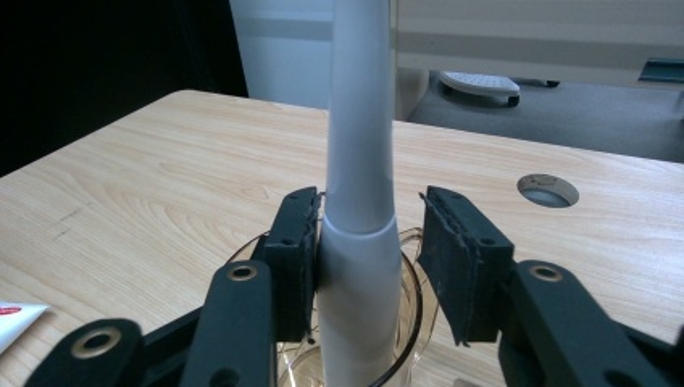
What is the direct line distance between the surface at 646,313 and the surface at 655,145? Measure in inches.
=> Straight line: 60.0 in.
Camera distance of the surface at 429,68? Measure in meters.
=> I'd estimate 1.324 m.
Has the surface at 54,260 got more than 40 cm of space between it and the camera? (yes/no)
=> No.
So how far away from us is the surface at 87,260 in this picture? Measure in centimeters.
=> That's 28.5 cm.
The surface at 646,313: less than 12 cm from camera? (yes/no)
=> No.
